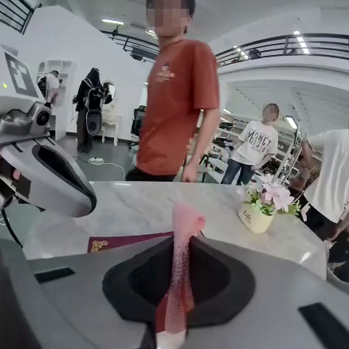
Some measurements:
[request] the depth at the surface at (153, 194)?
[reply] About 407 mm.
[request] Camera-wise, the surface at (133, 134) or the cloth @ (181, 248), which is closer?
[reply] the cloth @ (181, 248)
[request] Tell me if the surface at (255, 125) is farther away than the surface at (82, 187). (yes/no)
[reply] yes
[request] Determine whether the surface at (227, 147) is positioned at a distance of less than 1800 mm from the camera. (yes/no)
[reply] no
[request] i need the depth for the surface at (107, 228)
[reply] Its depth is about 240 mm.
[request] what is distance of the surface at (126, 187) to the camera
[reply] Maybe 398 mm.
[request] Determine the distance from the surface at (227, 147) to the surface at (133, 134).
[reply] It's about 2414 mm.
